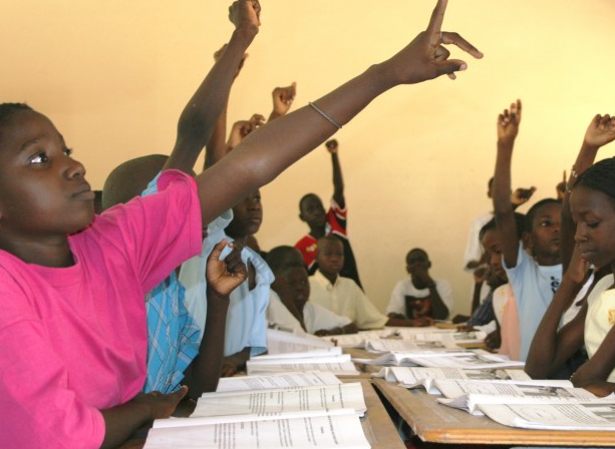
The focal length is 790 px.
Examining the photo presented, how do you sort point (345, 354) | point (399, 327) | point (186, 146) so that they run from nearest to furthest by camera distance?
point (186, 146)
point (345, 354)
point (399, 327)

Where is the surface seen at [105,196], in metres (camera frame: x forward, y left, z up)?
(2.09, 0.53, 0.07)

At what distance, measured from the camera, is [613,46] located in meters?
6.58

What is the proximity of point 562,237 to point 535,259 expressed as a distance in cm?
57

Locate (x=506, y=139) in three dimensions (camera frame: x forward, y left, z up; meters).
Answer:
(2.78, -0.70, 0.30)

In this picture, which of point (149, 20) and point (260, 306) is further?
point (149, 20)

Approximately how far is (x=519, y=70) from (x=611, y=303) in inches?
187

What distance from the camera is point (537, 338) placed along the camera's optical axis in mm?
2243

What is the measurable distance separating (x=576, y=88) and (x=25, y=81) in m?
4.40

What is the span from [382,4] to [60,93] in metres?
2.65

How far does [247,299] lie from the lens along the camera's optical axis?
253 cm

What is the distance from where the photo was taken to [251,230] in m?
2.81

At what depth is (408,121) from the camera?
21.0 feet

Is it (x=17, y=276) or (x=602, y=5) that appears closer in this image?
(x=17, y=276)

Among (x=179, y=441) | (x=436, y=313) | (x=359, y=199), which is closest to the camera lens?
(x=179, y=441)

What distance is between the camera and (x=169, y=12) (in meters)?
6.17

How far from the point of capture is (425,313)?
17.7 feet

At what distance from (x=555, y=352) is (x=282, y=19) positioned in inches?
183

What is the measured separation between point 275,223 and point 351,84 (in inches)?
189

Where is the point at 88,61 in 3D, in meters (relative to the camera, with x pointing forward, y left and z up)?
(6.08, 1.69, 1.26)

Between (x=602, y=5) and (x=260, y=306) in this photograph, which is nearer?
(x=260, y=306)

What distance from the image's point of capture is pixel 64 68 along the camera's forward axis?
6059mm

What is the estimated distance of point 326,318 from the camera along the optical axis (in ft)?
13.1
